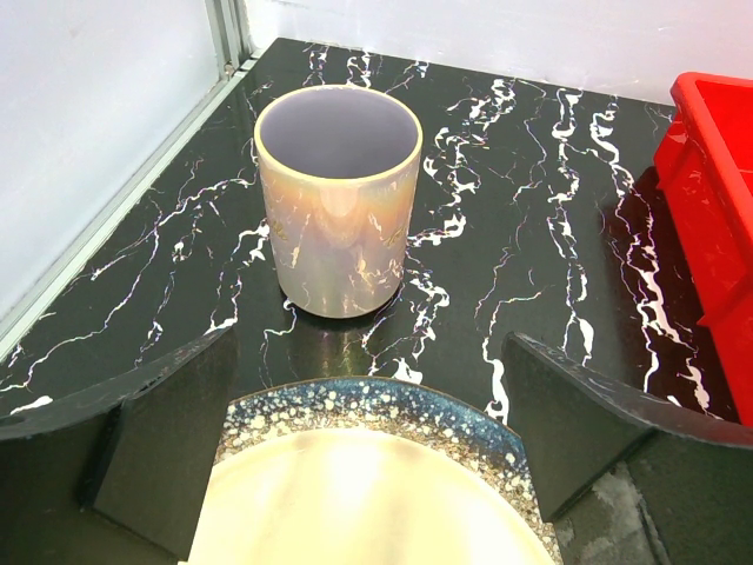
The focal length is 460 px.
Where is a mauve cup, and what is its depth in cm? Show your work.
Position in the image: (338, 147)
Opposite edges: (330, 85), (365, 312)
Size in the image = sqrt((365 - 330)^2 + (312 - 85)^2) = 230 px
True size ≈ 13.5 cm
Distance from the camera = focal length * true size / size in the image = 460 * 13.5 / 230 = 27.0 cm
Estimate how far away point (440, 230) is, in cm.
35.8
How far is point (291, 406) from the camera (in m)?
0.243
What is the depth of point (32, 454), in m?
0.061
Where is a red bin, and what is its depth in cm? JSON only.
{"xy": [704, 155], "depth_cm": 32.4}
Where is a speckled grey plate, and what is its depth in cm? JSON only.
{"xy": [393, 406], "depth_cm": 24.8}
